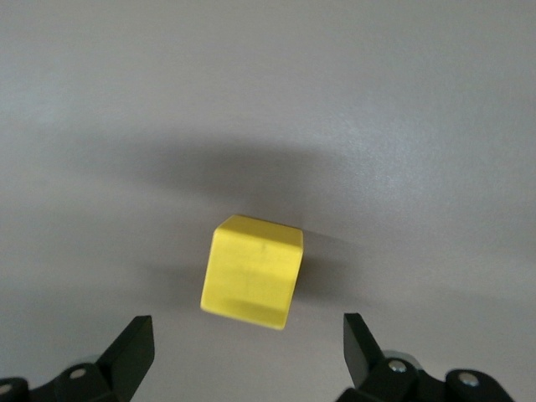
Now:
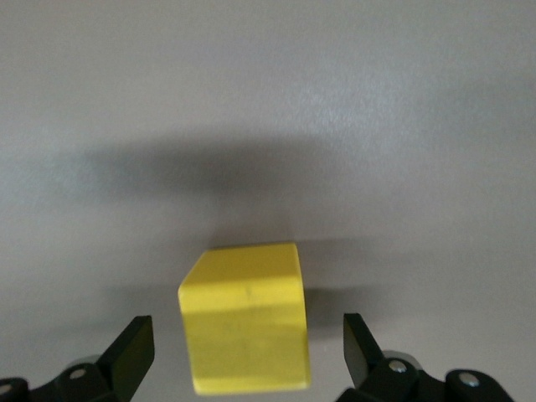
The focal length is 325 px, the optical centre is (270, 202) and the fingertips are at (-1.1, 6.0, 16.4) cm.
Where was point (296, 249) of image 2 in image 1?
[302, 234]
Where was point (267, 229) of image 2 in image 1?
[284, 213]
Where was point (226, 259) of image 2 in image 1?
[249, 223]
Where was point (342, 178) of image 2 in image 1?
[352, 194]
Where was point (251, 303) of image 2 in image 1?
[263, 254]
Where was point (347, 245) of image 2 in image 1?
[342, 244]
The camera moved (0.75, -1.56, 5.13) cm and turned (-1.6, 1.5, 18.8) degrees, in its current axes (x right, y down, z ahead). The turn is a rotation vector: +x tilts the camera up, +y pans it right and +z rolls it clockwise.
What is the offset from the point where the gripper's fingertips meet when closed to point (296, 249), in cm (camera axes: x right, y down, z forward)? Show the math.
Same point in image 1: (302, 234)
Lens distortion: small
With the camera's turn undone = (302, 234) rotated by (1.6, -1.5, -18.8) degrees = (301, 214)
Shift in y = 214 - 249 = -35 px
Pixels from centre = 214 - 202 = 12 px
Depth = (focal length · move down - pixels from centre · move ahead) / shift = (325 · (-1.56) - 12 · 5.13) / (-35) = (-507 - 61.56) / (-35) = -568.56 / (-35) = 16.2 cm
Right of the camera = (x - centre x) · depth / focal length = (296 - 270) · 16.2 / 325 = 1.3 cm
Down from the camera = (y - centre y) · depth / focal length = (249 - 202) · 16.2 / 325 = 2.3 cm
From the fingertips = (right, down, depth) - fingertips = (1.3, 2.3, 16.2) - (-1.1, 6.0, 16.4) = (2.4, -3.7, -0.2) cm
Would the fingertips close on that exact spot? no
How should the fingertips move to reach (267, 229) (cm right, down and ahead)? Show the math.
Same point in image 1: (284, 213)
Lens distortion: small
With the camera's turn undone = (284, 213) rotated by (1.6, -1.5, -18.8) degrees = (277, 200)
Shift in y = 200 - 229 = -29 px
Pixels from centre = 200 - 202 = -2 px
Depth = (focal length · move down - pixels from centre · move ahead) / shift = (325 · (-1.56) - (-2) · 5.13) / (-29) = (-507 - (-10.26)) / (-29) = -496.74 / (-29) = 17.1 cm
Right of the camera = (x - centre x) · depth / focal length = (267 - 270) · 17.1 / 325 = -0.2 cm
Down from the camera = (y - centre y) · depth / focal length = (229 - 202) · 17.1 / 325 = 1.4 cm
From the fingertips = (right, down, depth) - fingertips = (-0.2, 1.4, 17.1) - (-1.1, 6.0, 16.4) = (0.9, -4.6, 0.7) cm
Would the fingertips close on that exact spot? no
